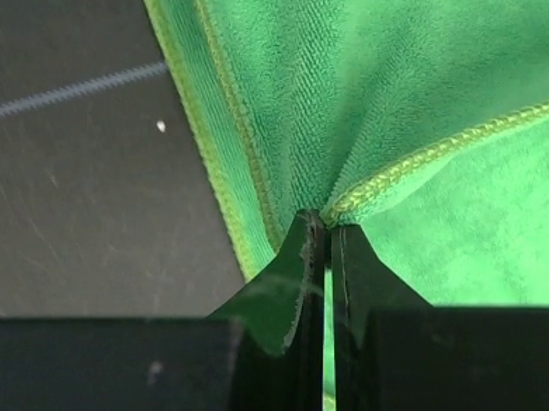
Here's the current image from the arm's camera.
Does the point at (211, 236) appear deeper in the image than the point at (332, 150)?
yes
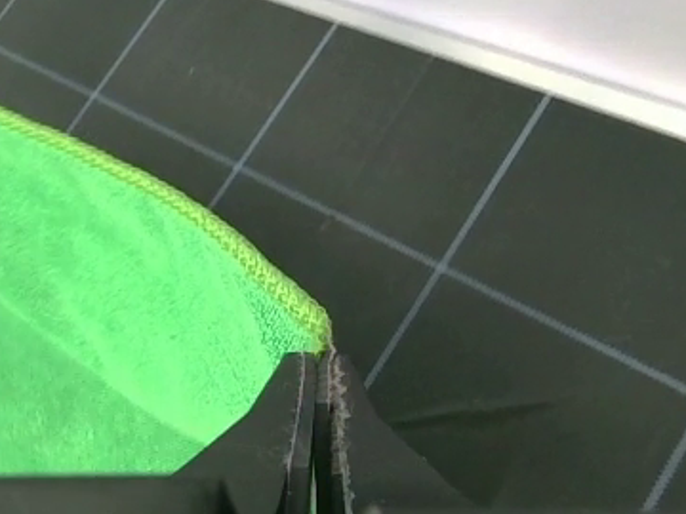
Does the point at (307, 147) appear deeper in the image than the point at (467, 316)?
yes
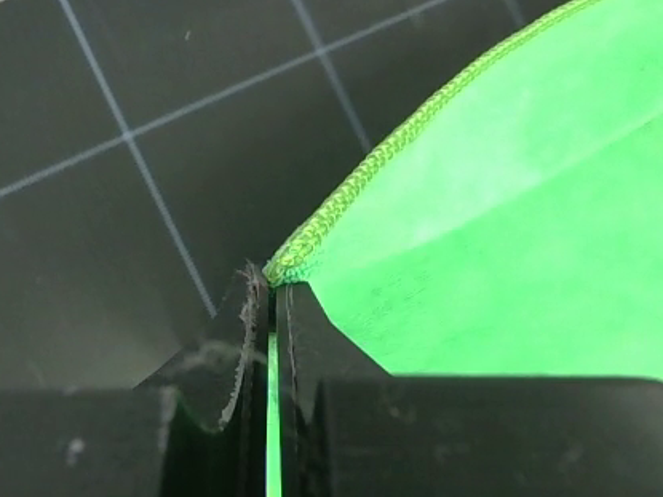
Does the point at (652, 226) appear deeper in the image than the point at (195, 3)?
yes
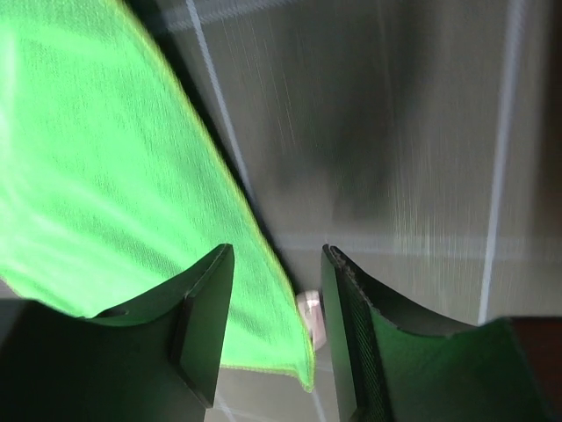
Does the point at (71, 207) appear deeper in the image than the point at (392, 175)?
yes
